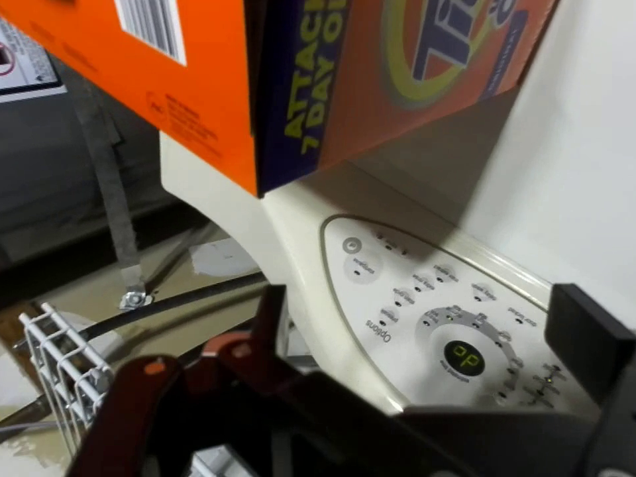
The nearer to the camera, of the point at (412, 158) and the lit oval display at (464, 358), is the lit oval display at (464, 358).
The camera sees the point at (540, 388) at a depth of 367 mm.
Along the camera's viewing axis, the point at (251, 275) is 840 mm out.
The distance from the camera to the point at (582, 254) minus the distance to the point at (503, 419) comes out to 307 mm.
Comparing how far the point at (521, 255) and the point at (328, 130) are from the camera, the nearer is the point at (328, 130).
